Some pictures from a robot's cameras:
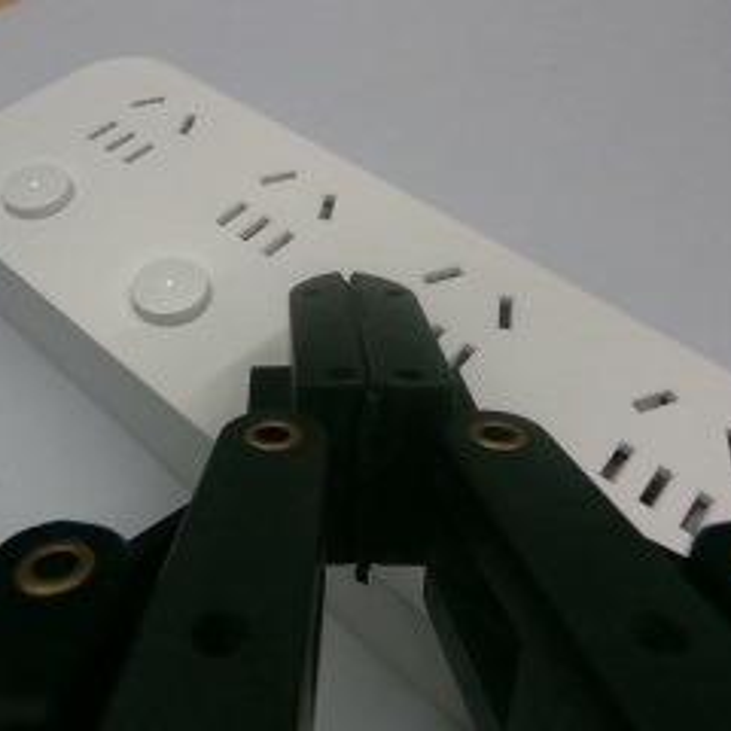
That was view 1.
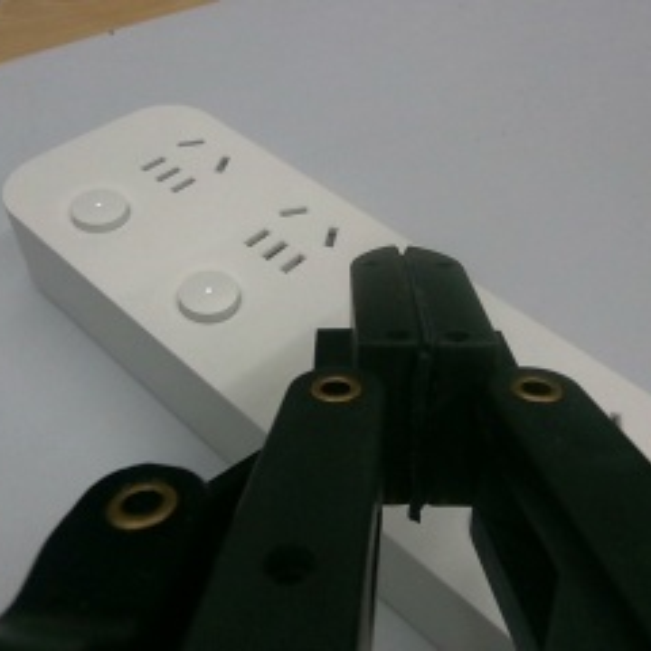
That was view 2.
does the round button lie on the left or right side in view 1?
Left.
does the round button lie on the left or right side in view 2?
Left.
